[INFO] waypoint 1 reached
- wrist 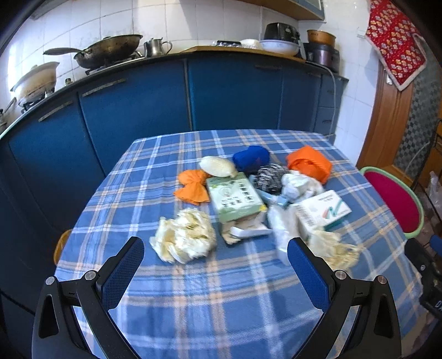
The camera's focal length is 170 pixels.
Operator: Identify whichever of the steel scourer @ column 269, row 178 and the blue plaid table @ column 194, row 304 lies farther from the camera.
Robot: The steel scourer
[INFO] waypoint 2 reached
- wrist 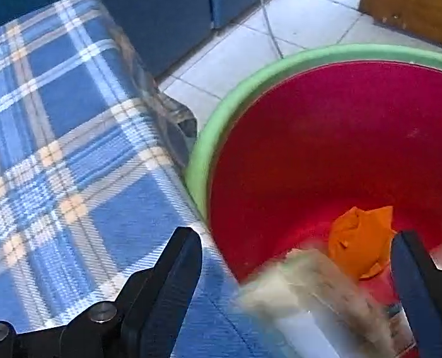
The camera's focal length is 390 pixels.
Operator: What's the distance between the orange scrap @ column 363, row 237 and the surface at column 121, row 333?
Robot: Roughly 13.8 inches
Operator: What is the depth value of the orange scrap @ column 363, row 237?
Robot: Roughly 15.1 inches
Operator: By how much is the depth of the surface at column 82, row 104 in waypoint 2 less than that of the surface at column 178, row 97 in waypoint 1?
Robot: 12.4 inches
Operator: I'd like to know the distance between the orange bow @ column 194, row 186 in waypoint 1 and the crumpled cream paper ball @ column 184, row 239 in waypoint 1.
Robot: Roughly 4.1 inches
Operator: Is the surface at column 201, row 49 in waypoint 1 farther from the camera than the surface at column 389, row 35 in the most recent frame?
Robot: No
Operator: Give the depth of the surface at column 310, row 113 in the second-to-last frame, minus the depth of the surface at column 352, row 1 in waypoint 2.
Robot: -10.3 inches
